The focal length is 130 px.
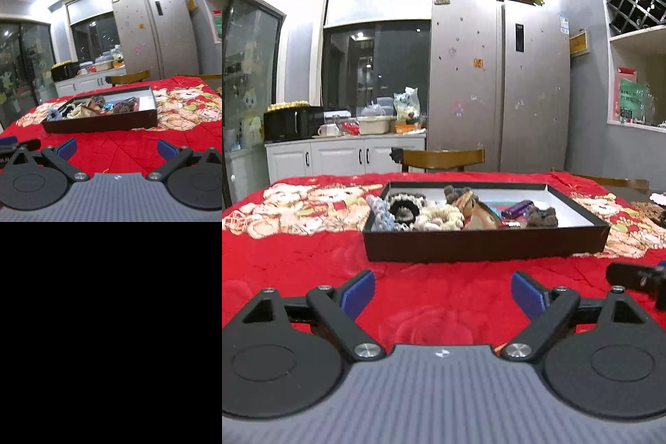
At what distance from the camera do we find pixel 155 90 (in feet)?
1.613

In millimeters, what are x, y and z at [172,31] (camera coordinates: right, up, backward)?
(700, 920, -1131)

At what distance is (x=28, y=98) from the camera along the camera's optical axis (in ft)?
5.722

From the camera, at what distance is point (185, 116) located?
0.270 m

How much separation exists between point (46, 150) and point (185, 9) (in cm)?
177.8

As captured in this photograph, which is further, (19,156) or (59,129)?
(59,129)

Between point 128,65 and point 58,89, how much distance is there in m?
1.450

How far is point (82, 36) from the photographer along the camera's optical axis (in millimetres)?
2213

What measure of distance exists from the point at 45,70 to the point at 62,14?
1.271 metres

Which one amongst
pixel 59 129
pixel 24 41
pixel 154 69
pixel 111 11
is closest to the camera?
pixel 59 129

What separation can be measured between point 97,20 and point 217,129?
2.595 m

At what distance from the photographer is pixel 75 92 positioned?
7.089 ft

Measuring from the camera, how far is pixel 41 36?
191.9 centimetres

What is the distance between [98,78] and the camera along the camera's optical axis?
196.9 cm

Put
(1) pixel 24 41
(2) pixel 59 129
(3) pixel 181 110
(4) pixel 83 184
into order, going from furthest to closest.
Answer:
(1) pixel 24 41 → (2) pixel 59 129 → (3) pixel 181 110 → (4) pixel 83 184

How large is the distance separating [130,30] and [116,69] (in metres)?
0.692

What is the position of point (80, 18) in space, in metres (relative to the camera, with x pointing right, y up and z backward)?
(-0.639, 1.844, -1.995)

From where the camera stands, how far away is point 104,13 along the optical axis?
74.90 inches

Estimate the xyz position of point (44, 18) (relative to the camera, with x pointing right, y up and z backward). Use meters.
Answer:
(-1.402, 1.855, -1.805)

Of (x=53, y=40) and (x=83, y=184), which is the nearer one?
(x=83, y=184)

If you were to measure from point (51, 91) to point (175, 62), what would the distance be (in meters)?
2.200

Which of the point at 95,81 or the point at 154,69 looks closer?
the point at 154,69

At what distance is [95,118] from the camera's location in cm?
28.7
